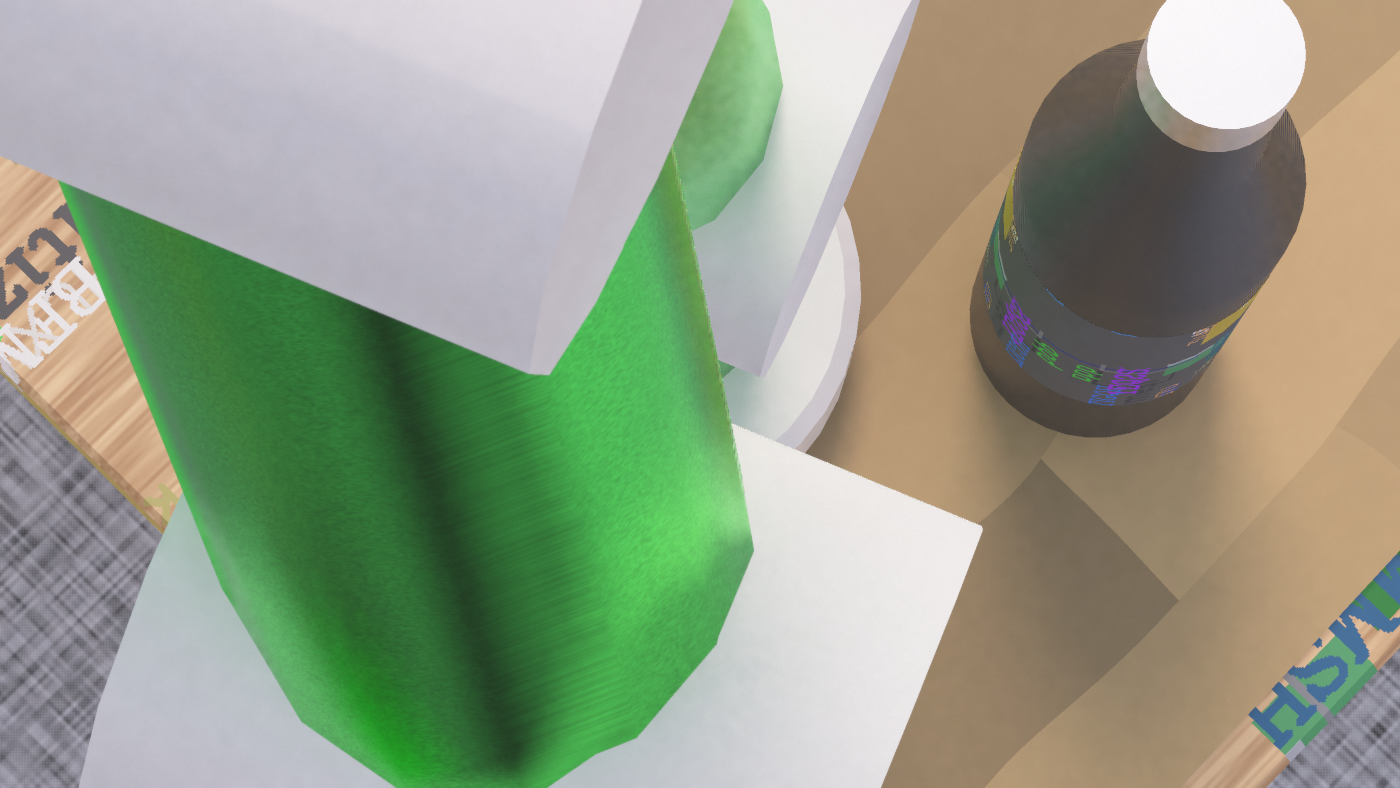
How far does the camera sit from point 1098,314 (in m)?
0.884

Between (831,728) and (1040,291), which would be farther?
(1040,291)

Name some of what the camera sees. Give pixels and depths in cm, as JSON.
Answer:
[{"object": "bottle", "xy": [1143, 218], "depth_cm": 84.2}]

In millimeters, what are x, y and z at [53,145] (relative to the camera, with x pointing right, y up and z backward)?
(-60, 23, -389)

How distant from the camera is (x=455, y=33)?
0.363m

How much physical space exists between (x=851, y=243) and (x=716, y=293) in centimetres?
20.1

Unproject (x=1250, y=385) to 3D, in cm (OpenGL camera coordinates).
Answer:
(13.3, 0.2, -100.8)

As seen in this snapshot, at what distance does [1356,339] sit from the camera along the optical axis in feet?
3.317

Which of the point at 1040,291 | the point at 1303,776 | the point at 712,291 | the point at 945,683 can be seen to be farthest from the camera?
the point at 1303,776

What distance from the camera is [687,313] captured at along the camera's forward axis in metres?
0.458

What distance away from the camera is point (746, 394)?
97.0cm

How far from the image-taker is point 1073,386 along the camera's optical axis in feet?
3.130

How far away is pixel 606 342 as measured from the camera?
1.442ft

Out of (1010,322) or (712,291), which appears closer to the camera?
(712,291)

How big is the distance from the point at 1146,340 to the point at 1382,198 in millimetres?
146

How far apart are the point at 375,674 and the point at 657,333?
0.056m

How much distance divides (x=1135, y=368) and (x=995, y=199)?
0.342 feet

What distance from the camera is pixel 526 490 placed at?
447mm
